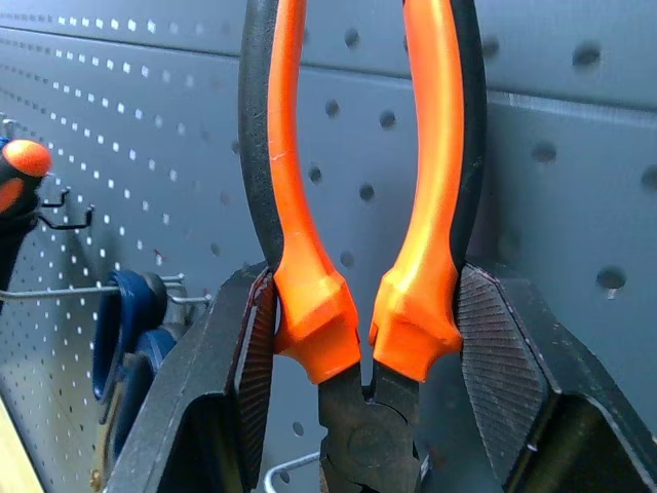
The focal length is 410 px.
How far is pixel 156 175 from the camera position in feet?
0.732

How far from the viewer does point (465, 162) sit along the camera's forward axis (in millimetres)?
79

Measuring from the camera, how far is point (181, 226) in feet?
0.693

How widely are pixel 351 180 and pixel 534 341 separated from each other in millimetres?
91

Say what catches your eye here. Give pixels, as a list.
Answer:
- wire hook (271, 477)

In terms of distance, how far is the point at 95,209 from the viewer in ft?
0.901

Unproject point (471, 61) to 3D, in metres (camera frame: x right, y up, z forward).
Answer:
(0.029, 0.035, 0.077)

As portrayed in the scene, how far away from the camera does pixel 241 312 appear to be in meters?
0.072

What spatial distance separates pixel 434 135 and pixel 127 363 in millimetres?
168

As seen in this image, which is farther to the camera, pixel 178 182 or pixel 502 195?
pixel 178 182

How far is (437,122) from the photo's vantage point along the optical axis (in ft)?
0.254

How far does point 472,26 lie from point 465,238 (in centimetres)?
4.1

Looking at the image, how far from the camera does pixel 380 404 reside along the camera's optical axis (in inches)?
3.33

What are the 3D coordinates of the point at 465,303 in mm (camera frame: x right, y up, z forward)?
(30, -12, 84)

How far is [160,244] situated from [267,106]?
0.563 ft

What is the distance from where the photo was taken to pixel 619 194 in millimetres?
99

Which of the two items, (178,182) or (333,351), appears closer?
(333,351)

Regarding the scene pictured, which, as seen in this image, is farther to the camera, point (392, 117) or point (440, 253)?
point (392, 117)
